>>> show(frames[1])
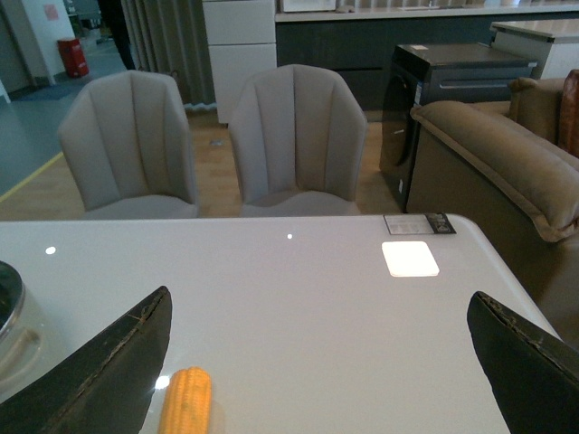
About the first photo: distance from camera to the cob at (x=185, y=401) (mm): 382
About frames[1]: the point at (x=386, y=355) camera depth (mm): 507
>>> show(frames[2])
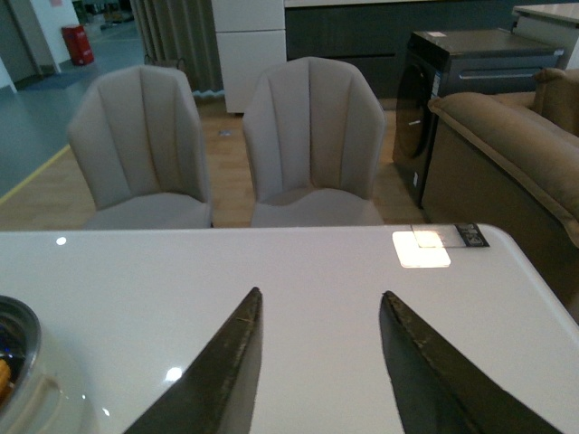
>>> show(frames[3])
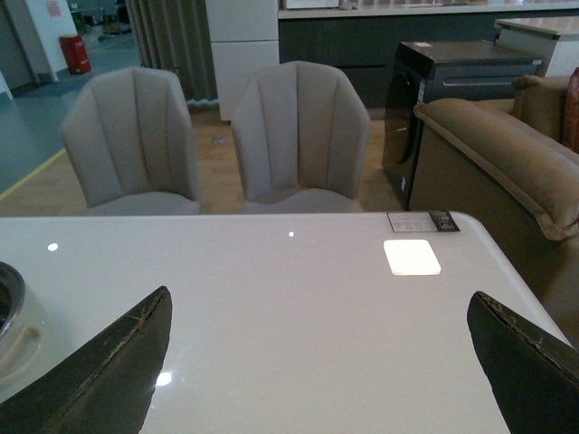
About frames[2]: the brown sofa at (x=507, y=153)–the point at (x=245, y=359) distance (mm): 1387
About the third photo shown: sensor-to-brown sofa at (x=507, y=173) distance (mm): 1150
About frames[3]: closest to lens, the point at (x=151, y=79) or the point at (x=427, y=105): point at (x=151, y=79)
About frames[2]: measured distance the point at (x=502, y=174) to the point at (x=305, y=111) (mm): 733
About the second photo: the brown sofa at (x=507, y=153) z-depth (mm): 1214
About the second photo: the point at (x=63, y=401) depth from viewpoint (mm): 373
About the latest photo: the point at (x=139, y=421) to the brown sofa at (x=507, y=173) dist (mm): 1310
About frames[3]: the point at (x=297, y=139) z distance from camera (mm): 1331
